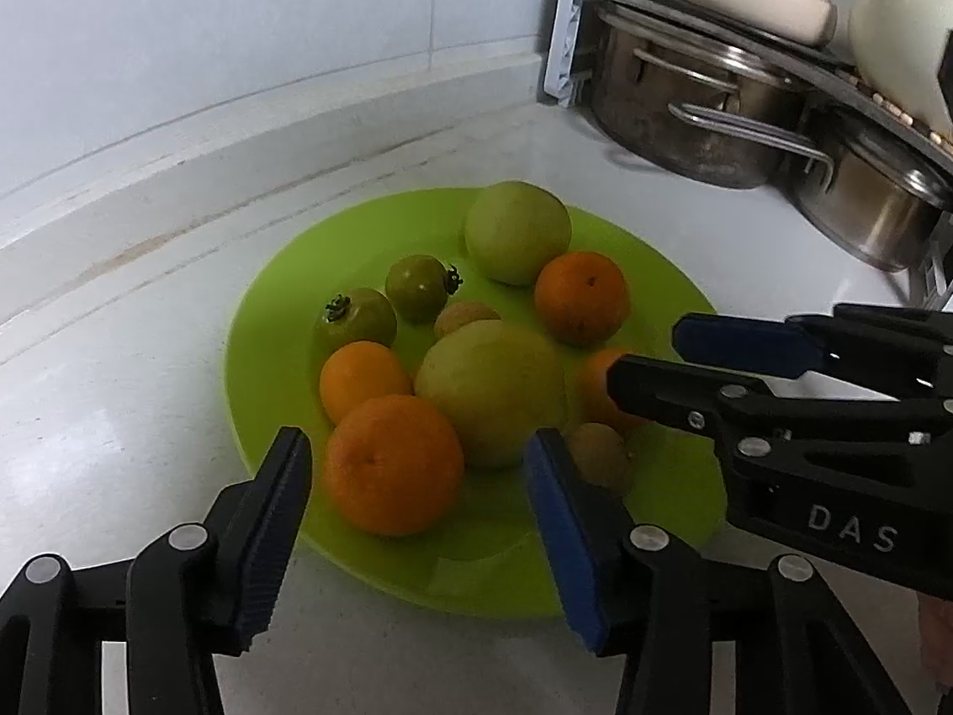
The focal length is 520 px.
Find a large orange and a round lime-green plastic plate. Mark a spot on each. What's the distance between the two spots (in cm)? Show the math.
Large orange: at (393, 467), depth ≈ 13.3 cm
Round lime-green plastic plate: at (482, 562), depth ≈ 14.5 cm
Gap across the image ≈ 4.5 cm
Depth gap = 14.5 - 13.3 = 1.2 cm
Distance = sqrt(gap across the image^2 + depth gap^2) = sqrt(4.5^2 + 1.2^2) = 4.7 cm
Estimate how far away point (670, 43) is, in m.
0.298
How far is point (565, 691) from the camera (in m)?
0.124
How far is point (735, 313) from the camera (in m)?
0.253
